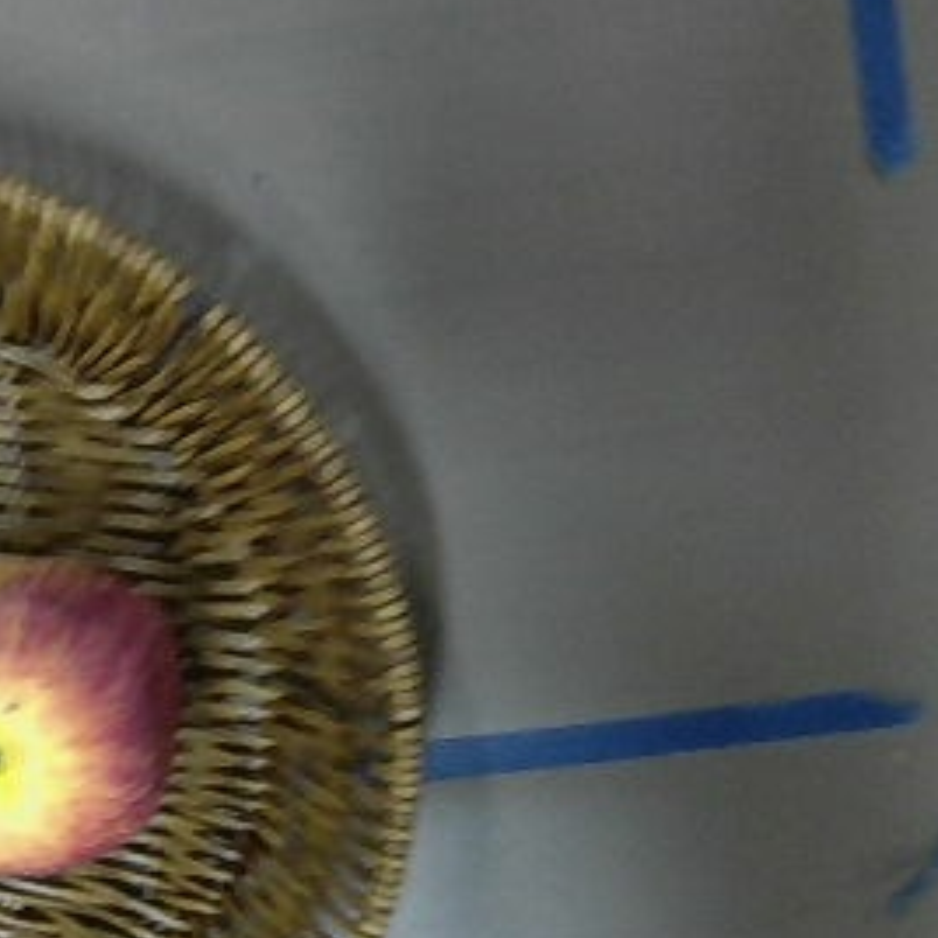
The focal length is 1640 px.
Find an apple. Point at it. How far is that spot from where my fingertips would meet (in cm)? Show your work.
Where the fingertips would meet: at (367, 927), depth ≈ 15.9 cm
Apple: at (15, 673), depth ≈ 32.2 cm
Ahead = object depth - fingertip depth = 32.2 - 15.9 = 16.3 cm
Right of the fingertips ≈ -5.7 cm
Down from the fingertips ≈ -1.0 cm
Straight-line distance = sqrt(ahead^2 + right^2 + down^2) = sqrt(16.3^2 + (-5.7)^2 + (-1.0)^2) = 17.3 cm
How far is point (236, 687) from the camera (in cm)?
38.3
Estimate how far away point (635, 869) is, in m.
0.388
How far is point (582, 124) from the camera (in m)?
0.355
